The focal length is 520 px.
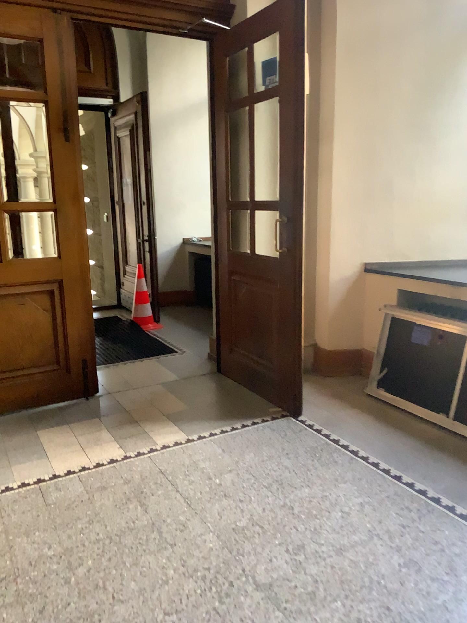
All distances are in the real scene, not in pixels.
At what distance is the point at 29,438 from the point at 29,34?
255 cm

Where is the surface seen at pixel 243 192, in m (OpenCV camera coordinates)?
(0.08, -0.88, 4.06)

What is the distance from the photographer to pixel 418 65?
3.92m

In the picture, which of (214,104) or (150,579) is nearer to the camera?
(150,579)

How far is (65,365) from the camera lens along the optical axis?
149 inches

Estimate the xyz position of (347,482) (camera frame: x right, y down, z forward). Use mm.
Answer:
(596, 915, 2672)

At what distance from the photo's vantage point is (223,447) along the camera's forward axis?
3.06 meters

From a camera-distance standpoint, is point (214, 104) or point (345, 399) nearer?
point (345, 399)

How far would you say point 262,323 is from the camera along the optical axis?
12.4 ft

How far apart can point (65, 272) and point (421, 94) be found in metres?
2.99

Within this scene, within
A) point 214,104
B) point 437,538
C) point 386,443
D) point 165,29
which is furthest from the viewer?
point 214,104

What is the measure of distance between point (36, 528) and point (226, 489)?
35.5 inches

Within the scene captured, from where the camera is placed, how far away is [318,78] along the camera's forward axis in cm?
395

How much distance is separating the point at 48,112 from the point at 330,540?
307 centimetres

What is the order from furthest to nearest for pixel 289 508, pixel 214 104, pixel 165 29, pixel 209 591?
pixel 214 104
pixel 165 29
pixel 289 508
pixel 209 591

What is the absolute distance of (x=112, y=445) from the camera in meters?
3.10

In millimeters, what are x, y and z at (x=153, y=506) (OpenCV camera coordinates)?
(-380, 965, 2477)

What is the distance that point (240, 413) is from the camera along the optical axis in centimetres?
355

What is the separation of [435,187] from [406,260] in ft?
2.01

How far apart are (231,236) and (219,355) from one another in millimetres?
994

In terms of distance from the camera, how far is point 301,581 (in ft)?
6.53

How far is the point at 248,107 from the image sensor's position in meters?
3.80

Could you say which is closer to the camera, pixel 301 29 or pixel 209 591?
pixel 209 591
